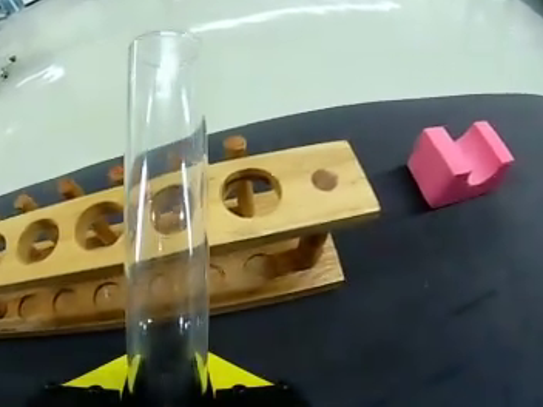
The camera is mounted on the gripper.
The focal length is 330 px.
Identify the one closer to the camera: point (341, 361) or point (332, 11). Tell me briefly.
Point (341, 361).
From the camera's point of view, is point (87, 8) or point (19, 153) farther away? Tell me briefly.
Looks like point (87, 8).
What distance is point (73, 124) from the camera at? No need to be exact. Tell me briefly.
Close to 148 cm.
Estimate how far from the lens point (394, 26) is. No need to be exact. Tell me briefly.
213 cm from the camera.
